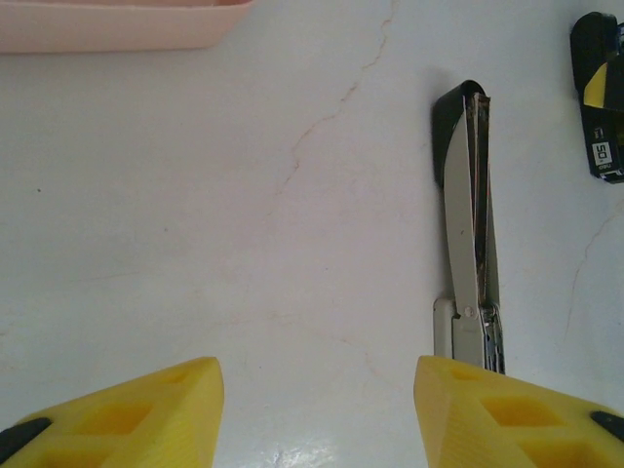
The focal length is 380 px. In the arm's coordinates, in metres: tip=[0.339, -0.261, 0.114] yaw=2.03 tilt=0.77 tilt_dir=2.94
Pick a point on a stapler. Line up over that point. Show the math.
Stapler: at (464, 224)
Where the gripper would land: (213, 335)
Gap right in the image ~ 0.144 m
Gap up in the image ~ 0.056 m
Image right, in the arm's axes = (cos(yaw), sin(yaw)) = (cos(2.03), sin(2.03)) = (-0.443, 0.896)
Image up, in the arm's axes = (-sin(yaw), cos(yaw)) = (-0.896, -0.443)
Move = gap right * image right + gap up * image up = 0.144 * (-0.443, 0.896) + 0.056 * (-0.896, -0.443) = (-0.114, 0.104) m
New position = tip + move = (0.339, -0.261) + (-0.114, 0.104) = (0.225, -0.157) m
Length of the move = sqrt((-0.114)**2 + 0.104**2) = 0.154 m
Lined up before the move (within 0.02 m)? 0.154 >= 0.02, so no
